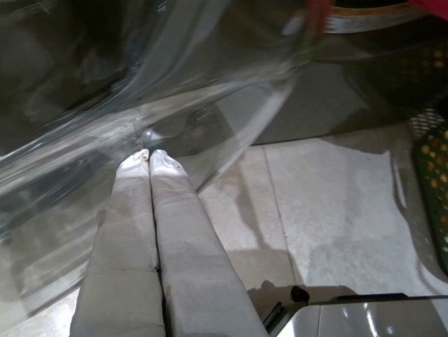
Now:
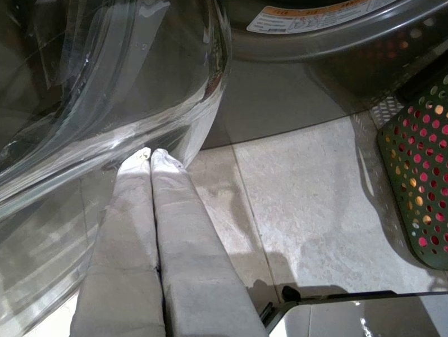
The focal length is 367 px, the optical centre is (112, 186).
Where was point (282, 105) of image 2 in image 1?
[319, 108]
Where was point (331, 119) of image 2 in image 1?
[366, 127]
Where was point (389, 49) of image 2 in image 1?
[437, 58]
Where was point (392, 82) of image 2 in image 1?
[433, 93]
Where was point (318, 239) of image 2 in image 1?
[344, 246]
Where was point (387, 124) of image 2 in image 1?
[425, 136]
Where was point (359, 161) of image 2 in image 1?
[393, 171]
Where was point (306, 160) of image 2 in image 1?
[337, 166]
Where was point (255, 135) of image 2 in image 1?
[287, 137]
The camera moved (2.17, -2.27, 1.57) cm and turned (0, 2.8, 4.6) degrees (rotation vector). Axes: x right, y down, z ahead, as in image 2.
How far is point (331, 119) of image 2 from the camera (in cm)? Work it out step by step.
Same point in image 1: (366, 127)
Lens distortion: small
Without the rotation = (366, 127) rotated by (0, -2.8, -4.6) degrees = (335, 110)
Parallax in y = 110 - 119 = -9 px, too small to triangulate
Estimated depth ≈ 80.2 cm
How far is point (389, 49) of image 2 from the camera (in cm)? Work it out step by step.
Same point in image 1: (437, 58)
Lens distortion: too large to triangulate
Estimated depth ≈ 56.7 cm
